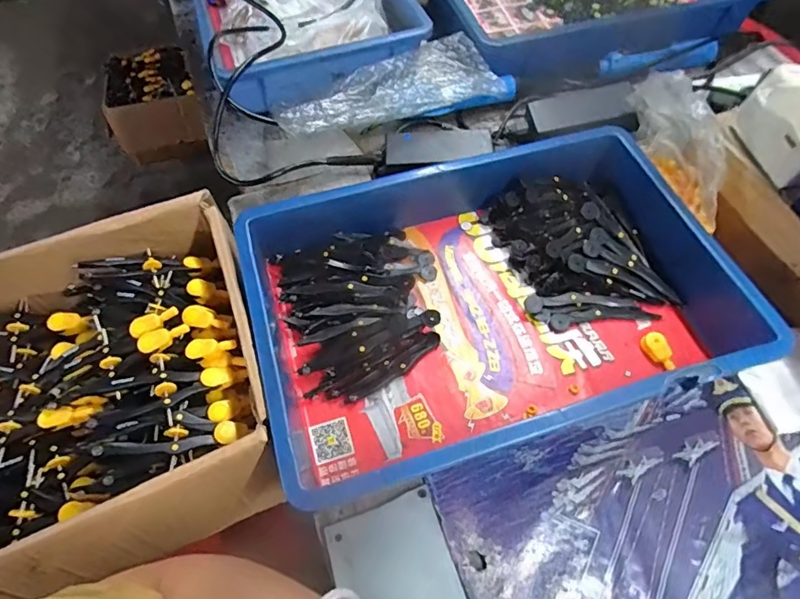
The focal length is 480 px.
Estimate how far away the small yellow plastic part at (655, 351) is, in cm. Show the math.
Edge pixels: (645, 333), (673, 369)
Actual size ≈ 4.5 cm
Size in pixels = sqrt((673 - 645)^2 + (369 - 333)^2) = 46 px
Depth = focal length * actual size / size in pixels = 480 * 4.5 / 46 = 47.0 cm
